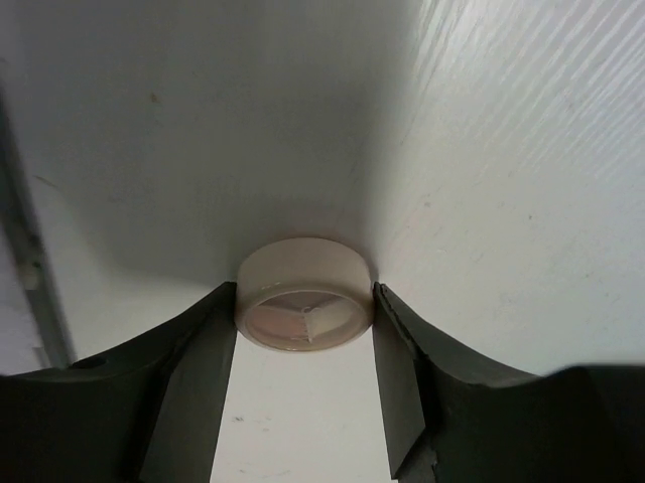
[request] Tell me which of the spot at pixel (555, 202) and the spot at pixel (199, 99) sits nearer to the lens.
[reply] the spot at pixel (199, 99)
[request] Estimate how far from the lens the worktop at (504, 201) is. In centimeters, please. A rough figure will do.
[reply] 12cm
[request] Where along the depth axis is the round compact at (303, 275), counting from the camera? In centimeters, please. A rough figure will do.
[reply] 13cm
[request] Straight-line distance, the round compact at (303, 275) to the worktop at (504, 201)? In centimeters, please. A rough figure will do.
[reply] 7cm
[request] Checking: how far is the spot at pixel (607, 318) from my camera right now? In centimeters, please. A rough figure will do.
[reply] 18cm
[request] Straight-line distance, the spot at pixel (357, 225) to the spot at pixel (503, 318)? In centimeters, please. A rough figure will do.
[reply] 9cm
[request] Depth to the spot at pixel (375, 293), please. In centimeters, please. A rough figure will do.
[reply] 14cm
